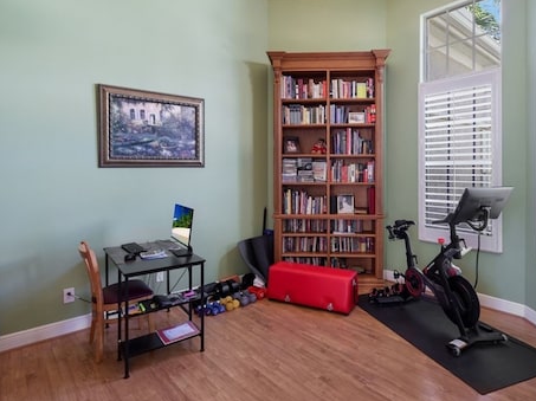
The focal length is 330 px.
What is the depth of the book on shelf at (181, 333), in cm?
258.4
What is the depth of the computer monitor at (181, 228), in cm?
284.0
